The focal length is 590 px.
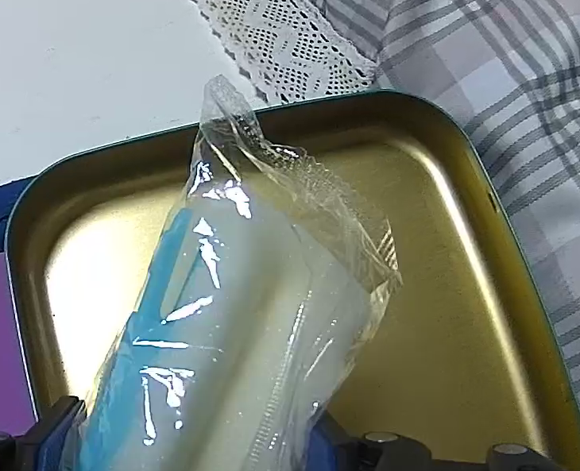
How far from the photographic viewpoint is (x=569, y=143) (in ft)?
0.773

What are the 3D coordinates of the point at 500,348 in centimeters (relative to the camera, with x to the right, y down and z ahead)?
(9.4, 4.7, 24.6)

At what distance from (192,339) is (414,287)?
0.500 feet

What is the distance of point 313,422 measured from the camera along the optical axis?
121 millimetres

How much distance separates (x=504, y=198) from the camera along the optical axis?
0.804ft

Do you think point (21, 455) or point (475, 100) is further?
point (475, 100)

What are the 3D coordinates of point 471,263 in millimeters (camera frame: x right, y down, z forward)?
(82, 12, 258)

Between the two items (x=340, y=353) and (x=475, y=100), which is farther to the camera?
(x=475, y=100)

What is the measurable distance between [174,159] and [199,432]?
15.1 cm

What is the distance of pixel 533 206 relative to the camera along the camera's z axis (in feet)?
0.780

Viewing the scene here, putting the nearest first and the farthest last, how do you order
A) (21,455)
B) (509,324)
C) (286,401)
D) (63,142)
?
(21,455)
(286,401)
(509,324)
(63,142)

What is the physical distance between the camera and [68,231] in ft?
0.780

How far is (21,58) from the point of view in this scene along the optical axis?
0.308 meters

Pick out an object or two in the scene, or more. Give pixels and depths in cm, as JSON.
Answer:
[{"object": "plastic-wrapped sponge pack", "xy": [225, 342], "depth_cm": 11.8}]

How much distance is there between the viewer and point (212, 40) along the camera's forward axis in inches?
12.99

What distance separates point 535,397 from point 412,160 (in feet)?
0.394

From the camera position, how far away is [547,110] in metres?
0.240

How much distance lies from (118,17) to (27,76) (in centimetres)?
6.8
